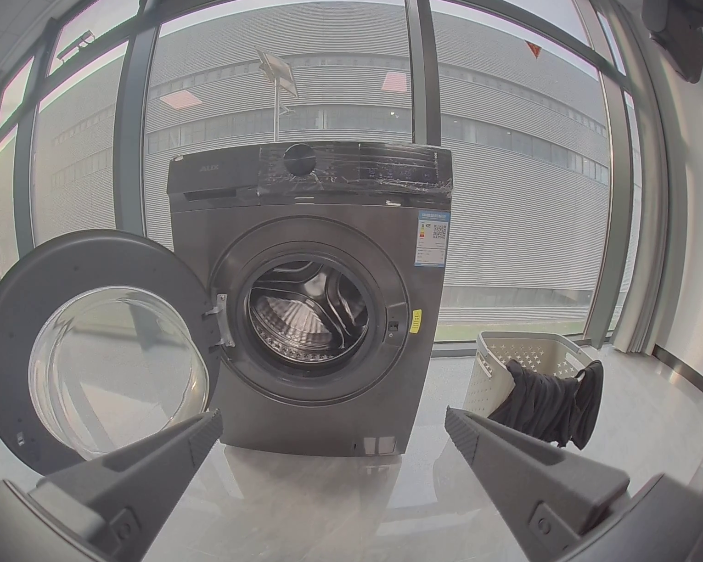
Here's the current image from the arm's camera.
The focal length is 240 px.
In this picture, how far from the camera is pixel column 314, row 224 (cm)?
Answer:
It's 43.8 centimeters away.
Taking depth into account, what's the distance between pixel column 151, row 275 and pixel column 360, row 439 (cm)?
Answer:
Around 63.7 centimeters.
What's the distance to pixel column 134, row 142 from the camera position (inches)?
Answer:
I'd estimate 33.2 inches.
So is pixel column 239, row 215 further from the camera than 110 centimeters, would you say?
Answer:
No.
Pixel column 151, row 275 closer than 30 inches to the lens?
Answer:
Yes.
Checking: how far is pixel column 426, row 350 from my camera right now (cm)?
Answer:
Depth: 52.3 centimeters.
